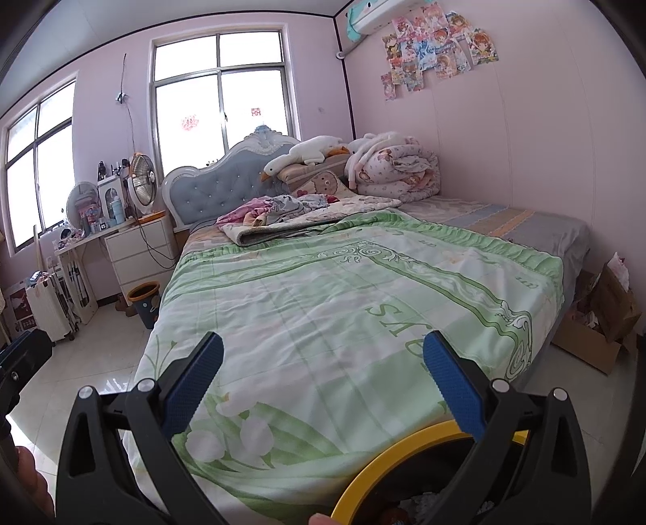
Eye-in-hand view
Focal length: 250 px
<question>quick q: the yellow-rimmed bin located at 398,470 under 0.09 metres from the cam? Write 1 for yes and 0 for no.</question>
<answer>0</answer>
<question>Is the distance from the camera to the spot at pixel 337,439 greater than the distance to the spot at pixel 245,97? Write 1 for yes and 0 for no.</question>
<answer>0</answer>
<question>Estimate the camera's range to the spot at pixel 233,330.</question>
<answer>About 0.42 metres.</answer>
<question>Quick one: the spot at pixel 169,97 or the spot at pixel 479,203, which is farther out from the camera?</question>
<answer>The spot at pixel 169,97.</answer>
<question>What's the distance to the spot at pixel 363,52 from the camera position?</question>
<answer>About 1.88 metres.</answer>
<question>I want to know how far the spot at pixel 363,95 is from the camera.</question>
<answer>About 2.18 metres.</answer>
